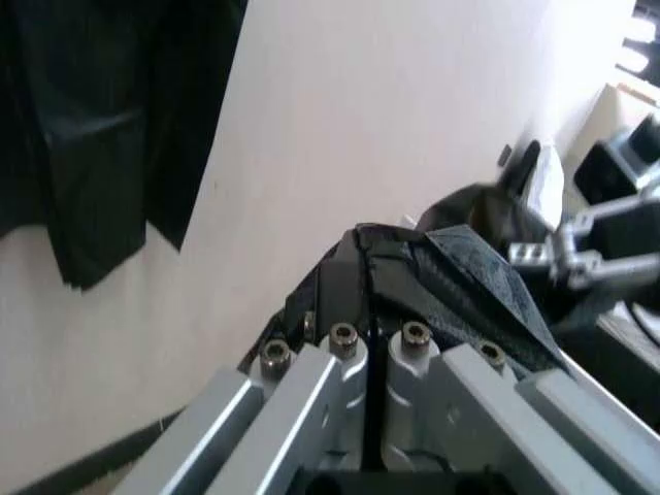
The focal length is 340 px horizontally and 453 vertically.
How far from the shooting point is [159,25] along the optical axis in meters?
0.285

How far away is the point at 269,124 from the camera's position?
1.785 ft

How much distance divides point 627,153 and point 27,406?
679mm

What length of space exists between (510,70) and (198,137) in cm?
127.1

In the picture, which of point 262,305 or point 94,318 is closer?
point 94,318

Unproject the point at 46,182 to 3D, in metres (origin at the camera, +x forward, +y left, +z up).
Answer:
(0.270, 0.230, 0.043)

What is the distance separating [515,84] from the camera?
1.332 m

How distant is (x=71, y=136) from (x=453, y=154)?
1.170 m

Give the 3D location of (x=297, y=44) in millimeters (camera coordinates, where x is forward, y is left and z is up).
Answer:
(517, 48, 240)

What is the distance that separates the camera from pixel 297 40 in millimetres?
514

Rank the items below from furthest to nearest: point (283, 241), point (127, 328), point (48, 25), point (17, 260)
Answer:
point (283, 241) → point (127, 328) → point (17, 260) → point (48, 25)

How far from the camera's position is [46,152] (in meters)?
0.256

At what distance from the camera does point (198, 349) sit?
0.656m

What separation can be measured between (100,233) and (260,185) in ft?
0.975

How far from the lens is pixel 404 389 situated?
0.093m

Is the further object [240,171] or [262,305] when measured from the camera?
[262,305]

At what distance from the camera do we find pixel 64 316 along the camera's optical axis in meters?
0.423

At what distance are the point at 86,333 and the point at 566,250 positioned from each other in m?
0.551

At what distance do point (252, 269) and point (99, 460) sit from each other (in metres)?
0.355

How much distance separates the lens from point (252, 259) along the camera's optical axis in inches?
26.06

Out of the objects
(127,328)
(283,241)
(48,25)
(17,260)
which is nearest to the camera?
(48,25)

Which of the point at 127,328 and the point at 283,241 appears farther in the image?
the point at 283,241

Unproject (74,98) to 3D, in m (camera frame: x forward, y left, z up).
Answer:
(0.253, 0.194, 0.088)
